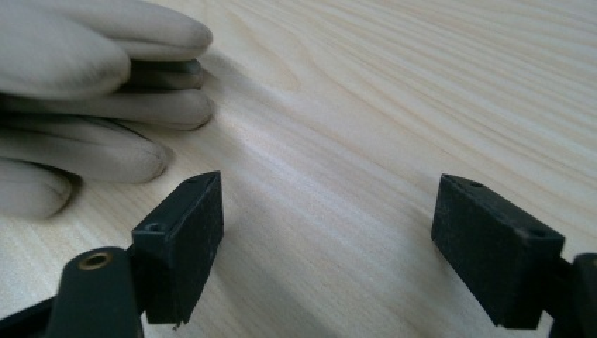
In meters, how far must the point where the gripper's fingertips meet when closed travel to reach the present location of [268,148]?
0.029

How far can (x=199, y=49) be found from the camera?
0.368 feet

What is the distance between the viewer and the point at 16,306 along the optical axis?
3.66 inches

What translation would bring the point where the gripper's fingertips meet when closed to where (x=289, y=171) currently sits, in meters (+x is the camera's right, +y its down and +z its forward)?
(-0.012, -0.008, 0.007)

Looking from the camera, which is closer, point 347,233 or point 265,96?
point 347,233

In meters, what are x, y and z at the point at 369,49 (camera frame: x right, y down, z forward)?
(0.036, -0.060, 0.152)

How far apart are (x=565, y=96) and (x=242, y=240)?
6.08 inches

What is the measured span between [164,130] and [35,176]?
47 millimetres

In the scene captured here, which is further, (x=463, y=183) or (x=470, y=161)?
(x=470, y=161)

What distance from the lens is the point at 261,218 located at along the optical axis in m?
0.111

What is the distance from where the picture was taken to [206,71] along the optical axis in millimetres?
145

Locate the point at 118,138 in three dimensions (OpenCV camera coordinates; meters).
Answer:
(-0.068, -0.012, 0.116)

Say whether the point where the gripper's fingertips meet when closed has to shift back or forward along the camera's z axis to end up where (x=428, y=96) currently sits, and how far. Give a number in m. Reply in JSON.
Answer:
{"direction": "forward", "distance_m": 0.025}

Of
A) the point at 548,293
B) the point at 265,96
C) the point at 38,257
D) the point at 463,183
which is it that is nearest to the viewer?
the point at 548,293

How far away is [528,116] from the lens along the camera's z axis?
5.20 inches

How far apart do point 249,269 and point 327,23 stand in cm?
13.1

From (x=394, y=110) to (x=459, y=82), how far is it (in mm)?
37

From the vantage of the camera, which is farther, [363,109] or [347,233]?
[363,109]

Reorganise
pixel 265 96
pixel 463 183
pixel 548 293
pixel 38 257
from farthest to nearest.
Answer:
pixel 265 96 > pixel 38 257 > pixel 463 183 > pixel 548 293

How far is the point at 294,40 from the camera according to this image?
15.6 cm

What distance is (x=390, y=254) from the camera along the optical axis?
0.342ft

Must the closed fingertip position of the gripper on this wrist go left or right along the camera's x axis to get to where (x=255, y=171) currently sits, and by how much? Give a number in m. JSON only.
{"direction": "left", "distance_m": 0.025}

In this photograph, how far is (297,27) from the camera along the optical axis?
16.1 centimetres

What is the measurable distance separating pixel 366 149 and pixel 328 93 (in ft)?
0.109

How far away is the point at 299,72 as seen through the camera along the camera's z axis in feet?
0.474

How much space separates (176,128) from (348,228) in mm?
81

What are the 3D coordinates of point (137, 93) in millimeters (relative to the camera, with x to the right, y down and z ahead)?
(-62, -30, 118)
